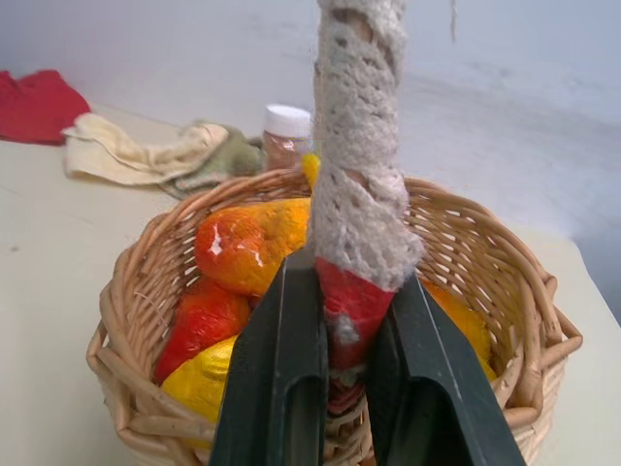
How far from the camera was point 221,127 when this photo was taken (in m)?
0.523

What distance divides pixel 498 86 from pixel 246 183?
0.429 meters

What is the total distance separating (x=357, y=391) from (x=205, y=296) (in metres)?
0.155

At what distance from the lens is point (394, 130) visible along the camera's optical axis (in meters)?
0.063

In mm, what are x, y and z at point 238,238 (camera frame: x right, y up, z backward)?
(-37, -4, -210)

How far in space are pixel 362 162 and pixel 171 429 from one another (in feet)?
0.317

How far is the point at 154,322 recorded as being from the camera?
20.5 centimetres

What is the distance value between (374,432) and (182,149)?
488mm

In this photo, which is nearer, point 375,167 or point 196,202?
point 375,167

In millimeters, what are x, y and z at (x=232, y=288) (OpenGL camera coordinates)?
(-41, -32, -213)

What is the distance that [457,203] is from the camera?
24.2 cm

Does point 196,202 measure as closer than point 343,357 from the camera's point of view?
No

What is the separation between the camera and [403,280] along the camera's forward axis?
0.065 m

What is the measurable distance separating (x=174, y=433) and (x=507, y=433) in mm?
92

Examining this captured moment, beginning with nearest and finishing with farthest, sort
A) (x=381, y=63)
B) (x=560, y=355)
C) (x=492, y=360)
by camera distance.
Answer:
(x=381, y=63), (x=560, y=355), (x=492, y=360)

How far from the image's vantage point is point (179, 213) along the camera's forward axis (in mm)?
218

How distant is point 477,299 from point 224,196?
0.166 m

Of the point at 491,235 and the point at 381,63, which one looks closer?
the point at 381,63

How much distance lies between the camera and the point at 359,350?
0.222ft

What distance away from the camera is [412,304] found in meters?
0.066

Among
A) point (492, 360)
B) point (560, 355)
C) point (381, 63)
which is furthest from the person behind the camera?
point (492, 360)

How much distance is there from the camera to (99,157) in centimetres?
52.6

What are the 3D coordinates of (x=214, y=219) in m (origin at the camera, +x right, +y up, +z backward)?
(-0.052, 0.006, -0.218)
